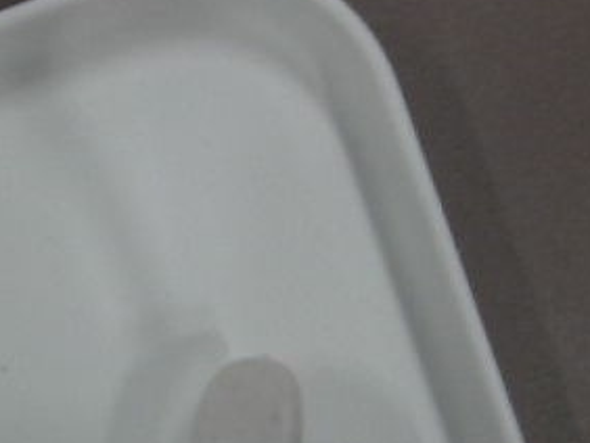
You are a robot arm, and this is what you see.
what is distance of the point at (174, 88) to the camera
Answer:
19 cm.
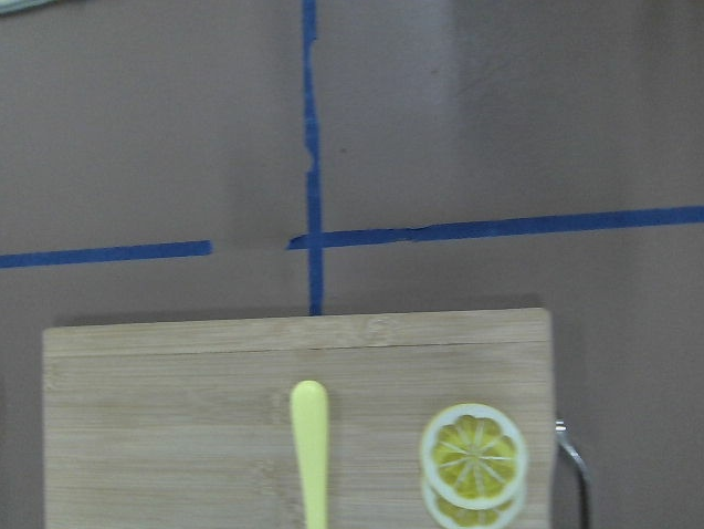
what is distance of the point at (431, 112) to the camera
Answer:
32 cm.
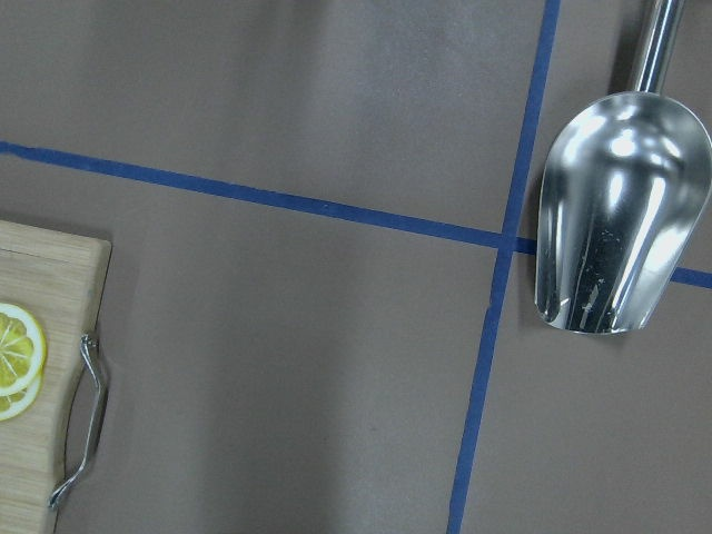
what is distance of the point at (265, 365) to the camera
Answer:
35 cm.
